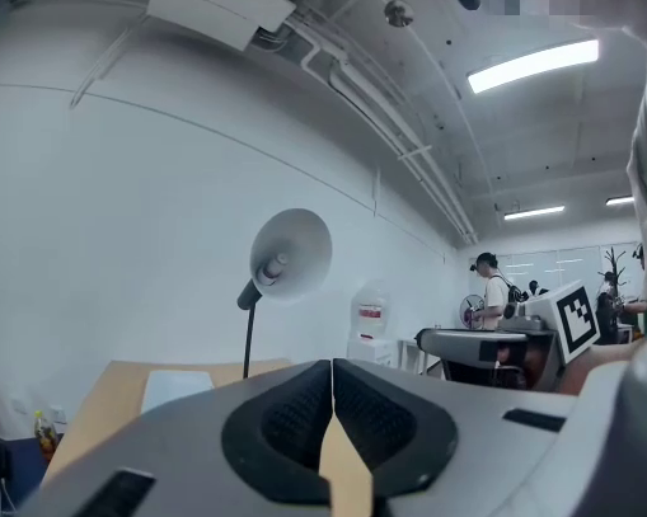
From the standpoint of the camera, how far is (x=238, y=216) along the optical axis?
3.574ft

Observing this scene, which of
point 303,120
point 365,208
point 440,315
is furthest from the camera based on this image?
point 440,315

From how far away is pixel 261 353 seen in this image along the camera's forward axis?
1085 mm

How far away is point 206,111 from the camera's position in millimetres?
970

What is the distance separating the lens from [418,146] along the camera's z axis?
170.0 cm

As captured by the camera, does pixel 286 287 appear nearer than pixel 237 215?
Yes

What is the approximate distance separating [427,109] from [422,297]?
272.5 cm

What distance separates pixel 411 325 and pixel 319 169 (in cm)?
218.4

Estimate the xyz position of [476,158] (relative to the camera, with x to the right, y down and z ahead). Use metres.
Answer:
(2.700, -1.814, 2.648)

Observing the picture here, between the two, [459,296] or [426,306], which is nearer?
[426,306]

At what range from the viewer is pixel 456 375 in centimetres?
15.7

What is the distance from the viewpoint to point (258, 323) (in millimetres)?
1103

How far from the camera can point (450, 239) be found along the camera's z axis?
13.118 feet

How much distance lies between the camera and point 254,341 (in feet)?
3.515

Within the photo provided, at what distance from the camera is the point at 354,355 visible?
4.859 feet

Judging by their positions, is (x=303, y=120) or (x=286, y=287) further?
(x=303, y=120)

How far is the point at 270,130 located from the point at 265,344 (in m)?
1.521

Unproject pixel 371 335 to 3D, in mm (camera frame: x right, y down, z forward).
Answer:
(400, 646, 1495)

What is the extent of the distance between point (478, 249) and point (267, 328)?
16.831ft

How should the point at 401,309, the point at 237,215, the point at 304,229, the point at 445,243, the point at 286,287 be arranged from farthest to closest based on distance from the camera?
1. the point at 445,243
2. the point at 401,309
3. the point at 237,215
4. the point at 286,287
5. the point at 304,229

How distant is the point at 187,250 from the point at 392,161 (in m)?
2.634

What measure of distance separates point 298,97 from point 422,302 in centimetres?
298.2

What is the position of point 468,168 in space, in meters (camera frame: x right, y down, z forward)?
(2.750, -1.746, 2.944)
